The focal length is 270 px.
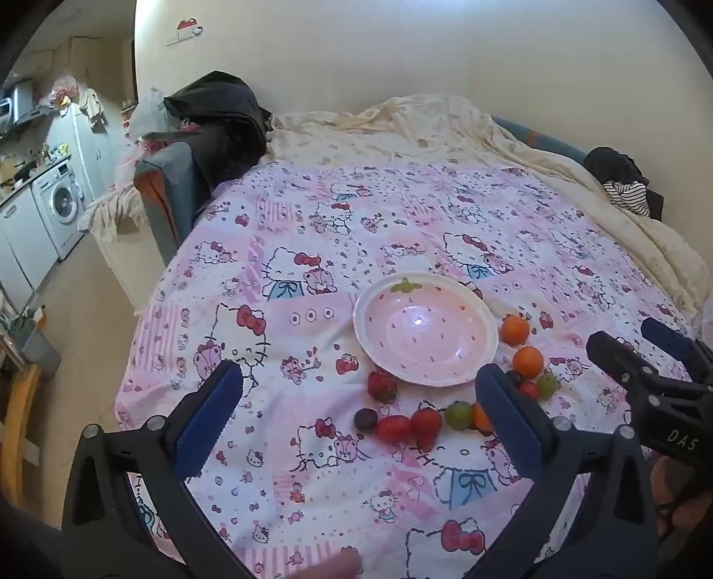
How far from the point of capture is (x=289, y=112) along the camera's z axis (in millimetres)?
1308

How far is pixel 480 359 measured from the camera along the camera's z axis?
0.318 m

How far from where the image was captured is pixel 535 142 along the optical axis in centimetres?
96.9

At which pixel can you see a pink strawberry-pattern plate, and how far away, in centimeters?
[425,332], 37.0 centimeters

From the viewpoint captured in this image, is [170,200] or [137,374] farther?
[170,200]

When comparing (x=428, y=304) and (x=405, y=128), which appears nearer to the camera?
(x=428, y=304)

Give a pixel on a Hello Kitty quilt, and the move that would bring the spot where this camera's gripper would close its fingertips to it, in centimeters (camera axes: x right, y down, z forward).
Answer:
[311, 276], offset (-6.9, -4.9, 27.7)

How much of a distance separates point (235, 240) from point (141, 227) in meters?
0.477

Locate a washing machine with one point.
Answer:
(60, 205)

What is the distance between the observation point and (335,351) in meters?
0.329

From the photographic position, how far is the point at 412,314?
1.294ft

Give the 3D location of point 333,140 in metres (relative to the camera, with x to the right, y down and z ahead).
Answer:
(-0.114, -0.664, 1.124)

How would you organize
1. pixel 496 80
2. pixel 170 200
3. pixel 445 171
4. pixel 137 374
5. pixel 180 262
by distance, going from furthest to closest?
pixel 496 80, pixel 445 171, pixel 170 200, pixel 180 262, pixel 137 374

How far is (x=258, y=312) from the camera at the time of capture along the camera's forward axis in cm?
34.7

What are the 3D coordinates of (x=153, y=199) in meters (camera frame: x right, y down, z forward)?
(-0.382, -0.162, 0.390)

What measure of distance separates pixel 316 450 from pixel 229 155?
1.044m

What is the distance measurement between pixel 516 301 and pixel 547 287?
82mm

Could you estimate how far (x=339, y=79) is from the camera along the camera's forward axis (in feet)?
4.105

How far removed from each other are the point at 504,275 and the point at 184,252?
544 mm

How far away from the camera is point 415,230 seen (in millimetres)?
550
